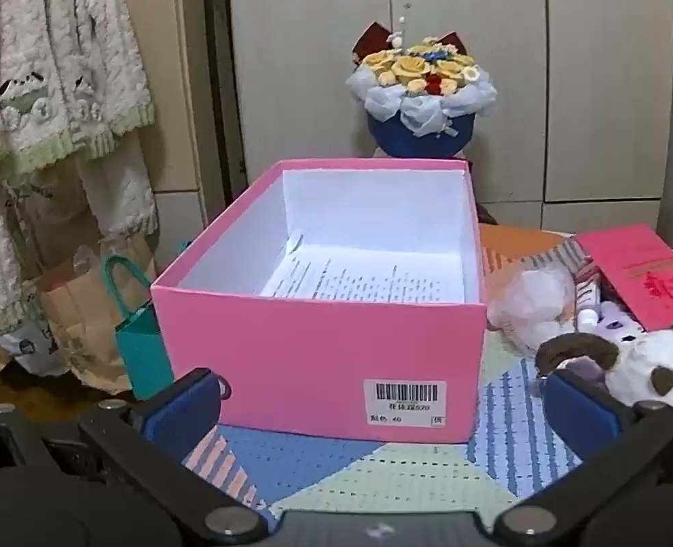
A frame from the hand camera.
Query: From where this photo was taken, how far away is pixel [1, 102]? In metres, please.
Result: 0.772 metres.
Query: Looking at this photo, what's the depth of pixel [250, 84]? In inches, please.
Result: 42.0 inches.
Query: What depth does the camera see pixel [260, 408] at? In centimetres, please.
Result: 32.8 centimetres.
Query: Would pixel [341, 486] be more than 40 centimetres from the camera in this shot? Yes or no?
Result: No.
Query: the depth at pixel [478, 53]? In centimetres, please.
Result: 100.2 centimetres.
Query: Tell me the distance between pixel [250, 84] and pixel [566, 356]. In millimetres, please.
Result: 957 millimetres.
